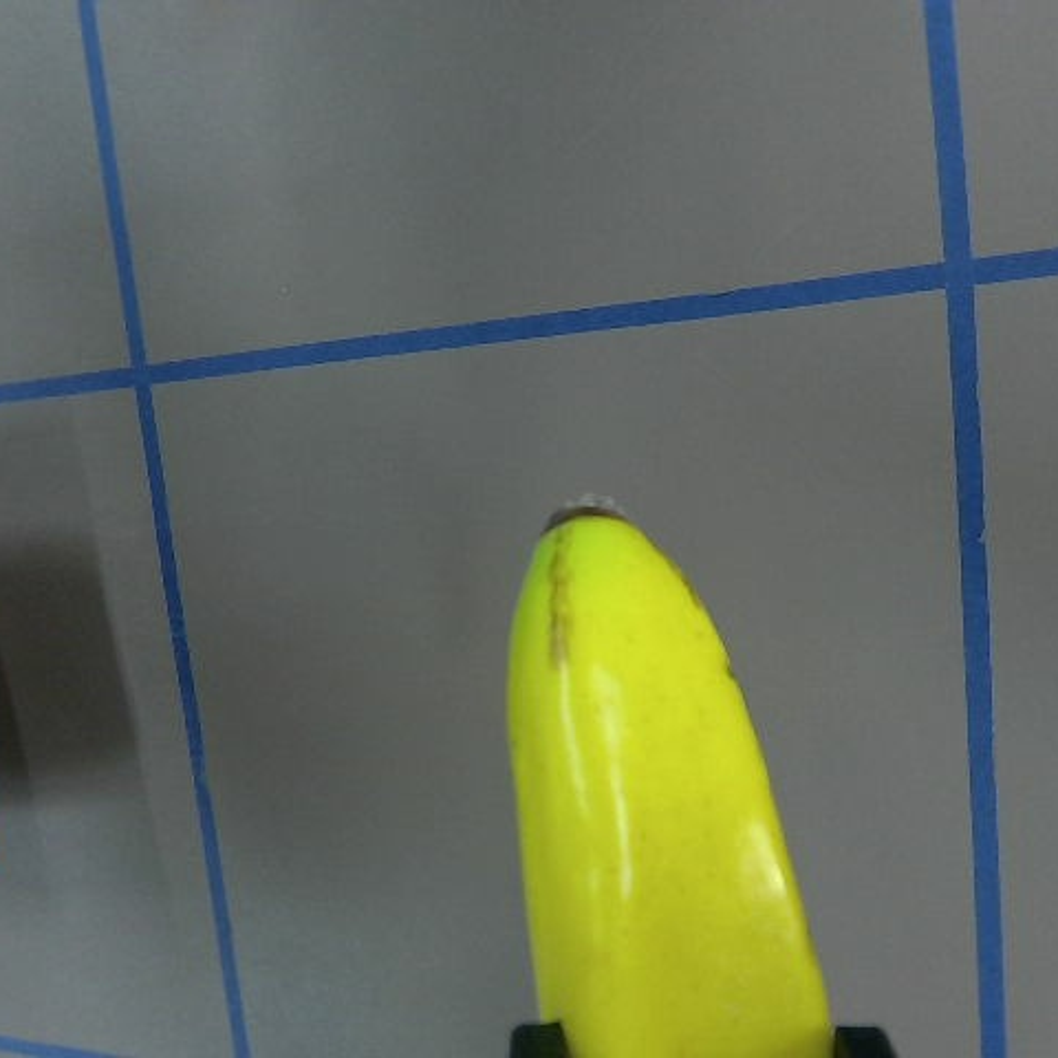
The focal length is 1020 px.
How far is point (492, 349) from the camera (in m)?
0.46
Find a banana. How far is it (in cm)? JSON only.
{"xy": [666, 920], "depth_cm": 14.4}
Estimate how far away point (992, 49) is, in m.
0.38
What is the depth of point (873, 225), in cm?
40.2
